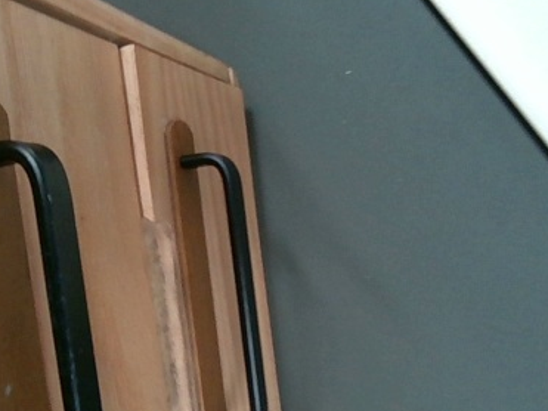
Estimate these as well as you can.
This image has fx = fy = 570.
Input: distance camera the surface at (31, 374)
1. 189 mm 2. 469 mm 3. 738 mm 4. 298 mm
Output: 1
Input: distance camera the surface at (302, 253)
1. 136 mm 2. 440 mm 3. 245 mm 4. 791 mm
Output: 2
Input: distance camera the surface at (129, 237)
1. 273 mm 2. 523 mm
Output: 1
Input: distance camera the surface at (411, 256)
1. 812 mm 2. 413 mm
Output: 2
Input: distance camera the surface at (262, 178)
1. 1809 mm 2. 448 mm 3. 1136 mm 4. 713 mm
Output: 2
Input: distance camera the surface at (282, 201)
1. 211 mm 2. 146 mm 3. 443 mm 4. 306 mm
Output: 3
